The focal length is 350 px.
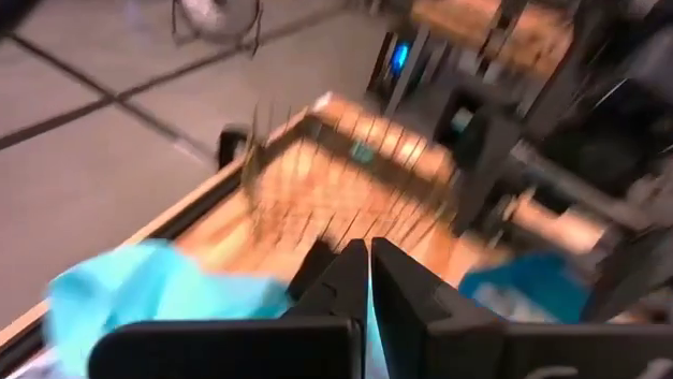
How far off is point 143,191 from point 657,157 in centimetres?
167.9

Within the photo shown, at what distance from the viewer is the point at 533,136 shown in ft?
0.71

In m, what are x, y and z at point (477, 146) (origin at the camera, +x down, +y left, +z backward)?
(-0.027, -0.090, -0.221)

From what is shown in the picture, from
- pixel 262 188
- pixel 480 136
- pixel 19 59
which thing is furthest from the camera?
pixel 19 59

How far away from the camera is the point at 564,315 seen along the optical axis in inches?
20.46

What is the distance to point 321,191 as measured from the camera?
609 mm

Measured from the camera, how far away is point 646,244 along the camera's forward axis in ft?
0.59

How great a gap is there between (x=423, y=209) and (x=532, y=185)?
1.345ft

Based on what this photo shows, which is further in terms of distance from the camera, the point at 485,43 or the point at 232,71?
the point at 232,71

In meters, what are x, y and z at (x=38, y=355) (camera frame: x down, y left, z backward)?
(0.166, 0.297, -0.344)

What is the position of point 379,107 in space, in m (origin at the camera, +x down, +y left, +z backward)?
(-0.576, -0.304, -2.462)

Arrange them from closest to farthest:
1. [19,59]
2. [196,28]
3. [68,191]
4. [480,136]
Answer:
[480,136] < [68,191] < [19,59] < [196,28]

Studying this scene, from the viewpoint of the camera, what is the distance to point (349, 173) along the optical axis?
65.8cm

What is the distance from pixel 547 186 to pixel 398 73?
2.18 meters

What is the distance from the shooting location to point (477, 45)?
1.54m

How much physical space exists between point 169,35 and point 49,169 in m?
1.42

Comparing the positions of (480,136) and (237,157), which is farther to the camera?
(237,157)

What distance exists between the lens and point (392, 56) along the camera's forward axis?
226.7 cm

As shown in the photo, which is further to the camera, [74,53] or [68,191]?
[74,53]

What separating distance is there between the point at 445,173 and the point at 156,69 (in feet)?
6.96

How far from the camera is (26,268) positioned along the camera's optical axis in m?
1.19

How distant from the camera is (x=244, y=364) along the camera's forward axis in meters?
0.04

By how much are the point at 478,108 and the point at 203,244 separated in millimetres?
405
